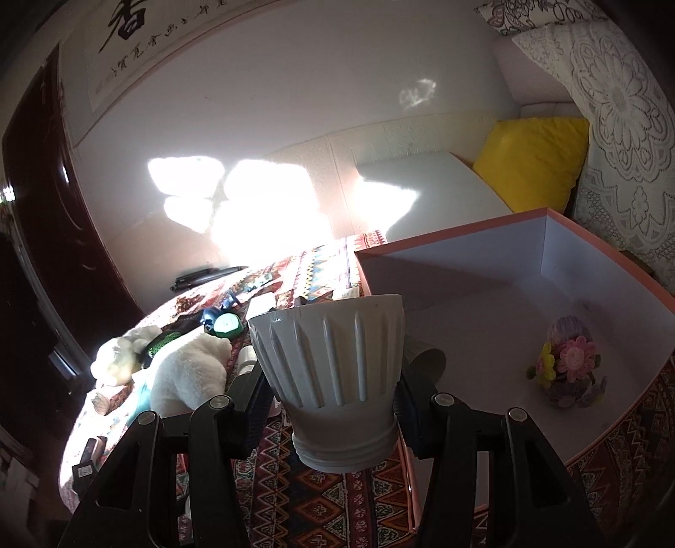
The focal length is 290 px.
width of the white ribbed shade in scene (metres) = 0.037
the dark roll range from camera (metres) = 0.299
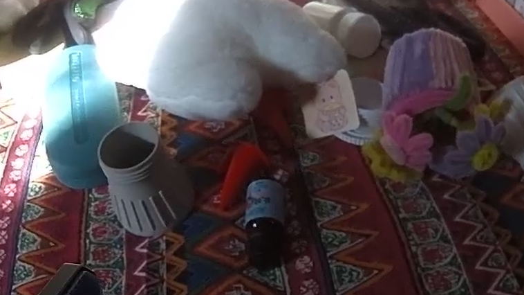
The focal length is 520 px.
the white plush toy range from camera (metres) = 0.351
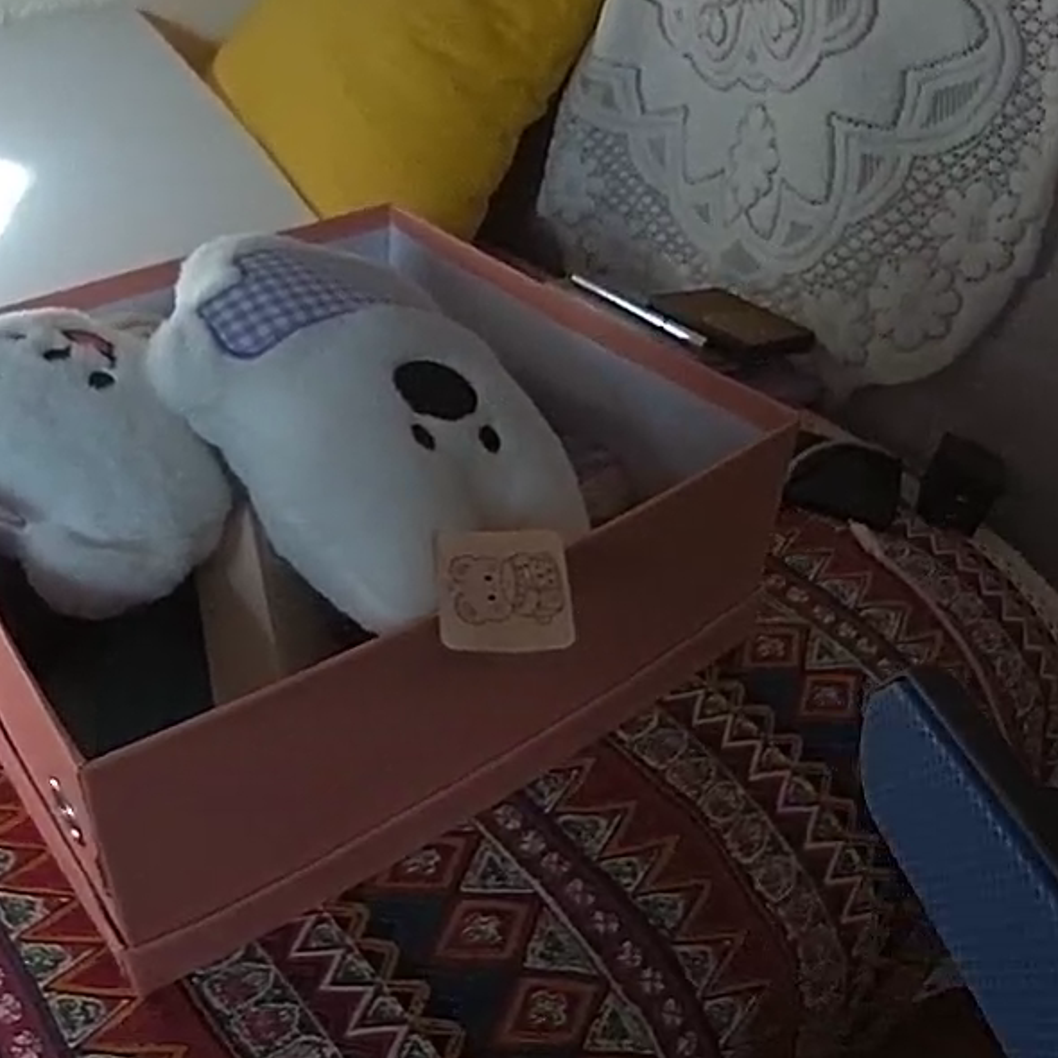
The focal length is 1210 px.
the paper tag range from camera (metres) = 0.437
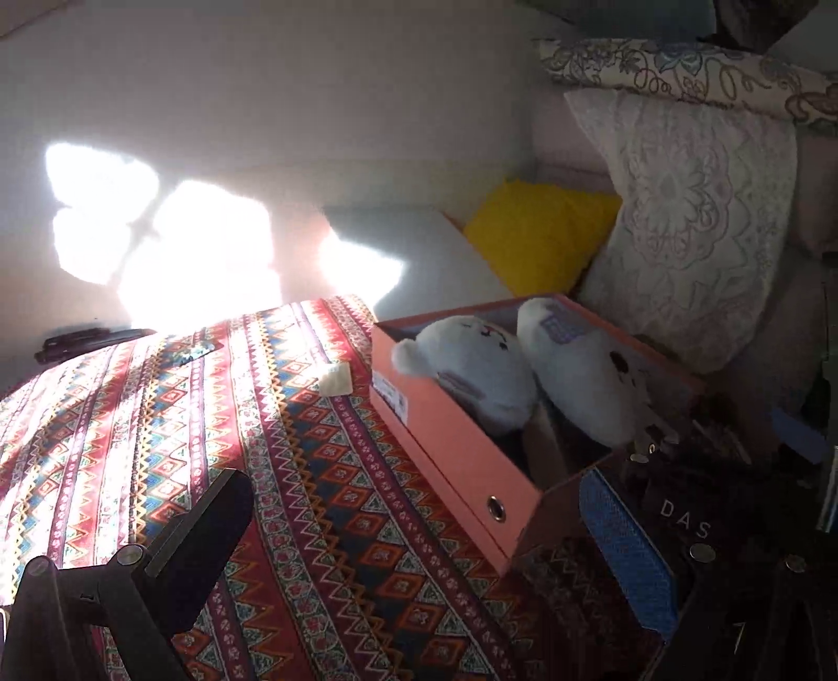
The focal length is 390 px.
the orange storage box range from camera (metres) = 0.354
